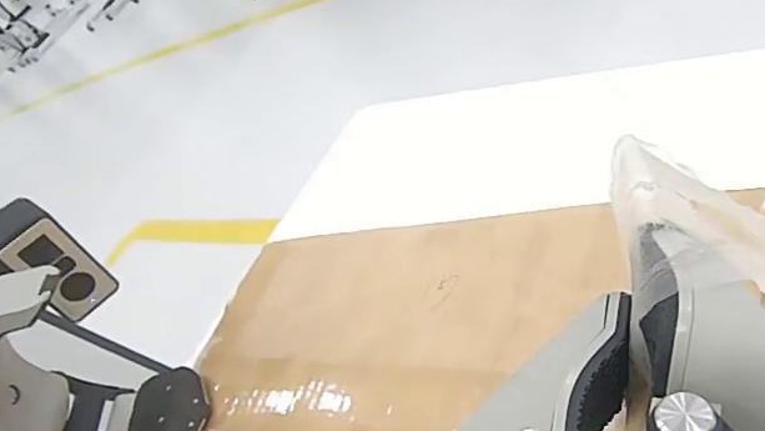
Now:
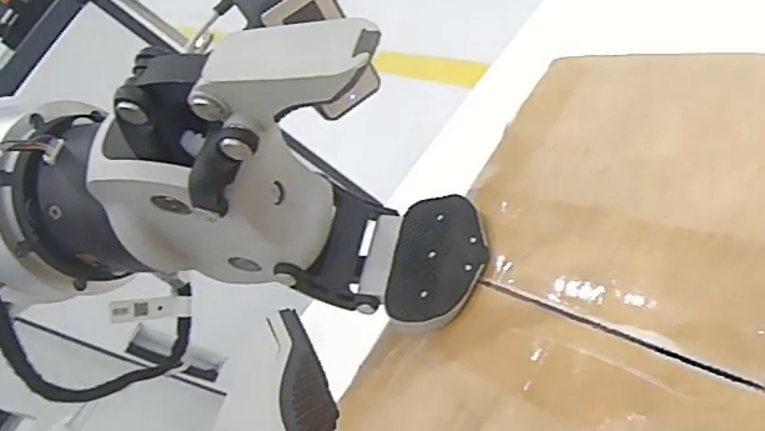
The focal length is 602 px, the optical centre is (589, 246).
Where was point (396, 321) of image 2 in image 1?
out of view
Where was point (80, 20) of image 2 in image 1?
out of view
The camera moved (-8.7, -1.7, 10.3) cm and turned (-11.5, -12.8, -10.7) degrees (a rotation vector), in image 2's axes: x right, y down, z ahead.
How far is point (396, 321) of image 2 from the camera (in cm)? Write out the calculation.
Match in image 1: out of view, so can't triangulate
Depth by eye ≈ 24.5 cm
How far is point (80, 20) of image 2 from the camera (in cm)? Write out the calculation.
Match in image 1: out of view, so can't triangulate
Depth by eye ≈ 63.4 cm
